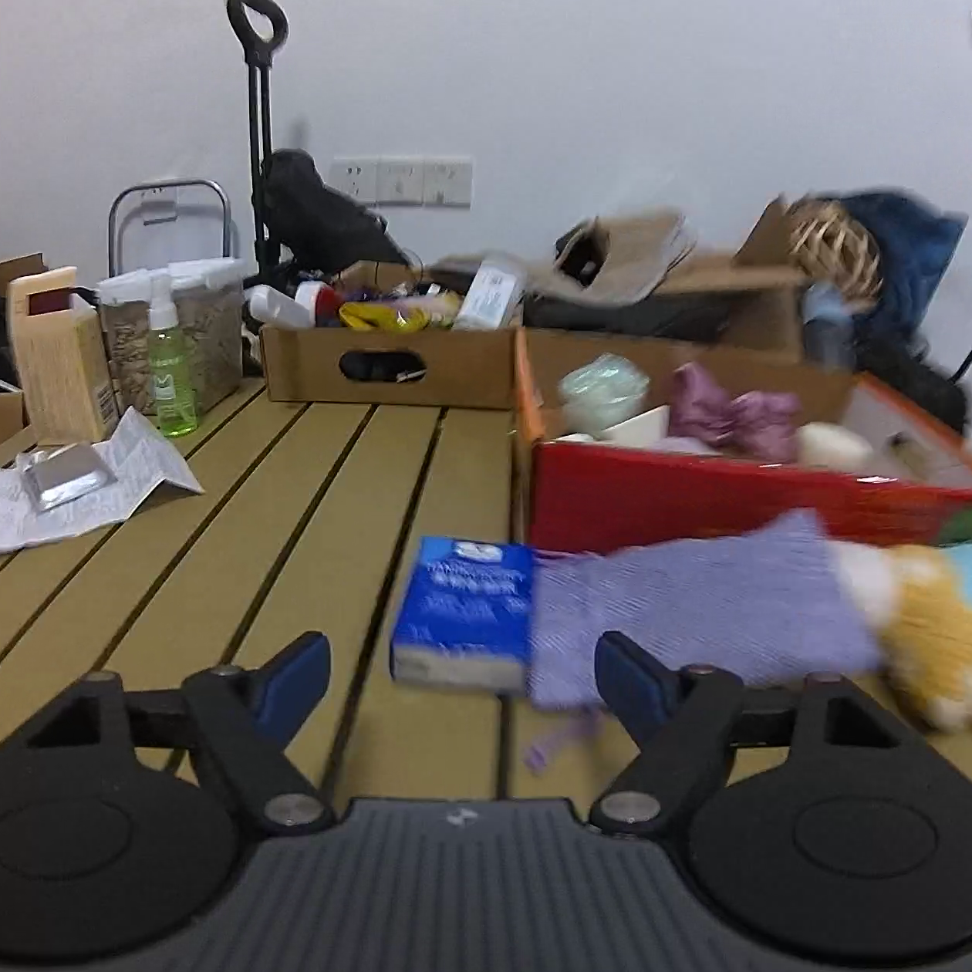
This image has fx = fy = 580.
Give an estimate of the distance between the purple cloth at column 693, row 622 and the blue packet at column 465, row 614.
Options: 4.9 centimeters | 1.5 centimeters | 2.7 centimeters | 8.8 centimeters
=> 8.8 centimeters
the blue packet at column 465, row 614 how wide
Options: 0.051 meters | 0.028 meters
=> 0.051 meters
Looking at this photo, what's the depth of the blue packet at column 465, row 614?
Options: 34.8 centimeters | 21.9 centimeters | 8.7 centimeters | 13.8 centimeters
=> 21.9 centimeters
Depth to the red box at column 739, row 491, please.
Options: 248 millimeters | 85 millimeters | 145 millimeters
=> 248 millimeters
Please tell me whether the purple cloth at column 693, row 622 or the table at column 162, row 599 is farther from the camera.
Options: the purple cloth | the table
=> the table
